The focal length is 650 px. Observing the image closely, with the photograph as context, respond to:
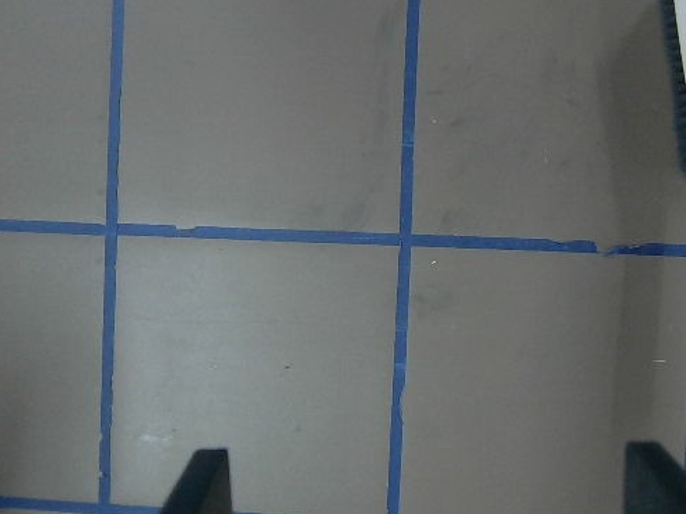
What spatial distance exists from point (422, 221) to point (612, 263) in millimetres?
157

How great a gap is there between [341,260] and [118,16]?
0.899 feet

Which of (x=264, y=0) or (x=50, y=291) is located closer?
(x=264, y=0)

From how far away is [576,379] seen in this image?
0.52m

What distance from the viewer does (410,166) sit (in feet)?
1.71

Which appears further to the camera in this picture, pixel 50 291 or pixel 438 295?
pixel 50 291

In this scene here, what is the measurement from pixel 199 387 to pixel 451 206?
0.852 feet

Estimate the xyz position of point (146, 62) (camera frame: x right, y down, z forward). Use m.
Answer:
(-0.163, -0.161, 0.536)

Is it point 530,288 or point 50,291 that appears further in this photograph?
point 50,291

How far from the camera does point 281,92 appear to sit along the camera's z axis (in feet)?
1.73

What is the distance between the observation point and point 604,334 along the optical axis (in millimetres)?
516

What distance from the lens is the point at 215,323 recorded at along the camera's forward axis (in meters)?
0.55

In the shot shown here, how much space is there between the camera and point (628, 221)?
506 mm

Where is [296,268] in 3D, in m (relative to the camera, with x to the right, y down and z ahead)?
(-0.038, 0.010, 0.538)

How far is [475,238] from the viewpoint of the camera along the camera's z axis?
1.707 feet

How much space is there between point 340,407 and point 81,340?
0.740 ft

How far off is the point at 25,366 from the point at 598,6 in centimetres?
56.1

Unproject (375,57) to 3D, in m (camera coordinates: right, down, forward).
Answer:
(0.026, -0.162, 0.516)

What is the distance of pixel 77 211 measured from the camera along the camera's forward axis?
0.55 meters

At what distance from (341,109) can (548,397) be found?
289mm

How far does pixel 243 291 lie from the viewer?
0.55m
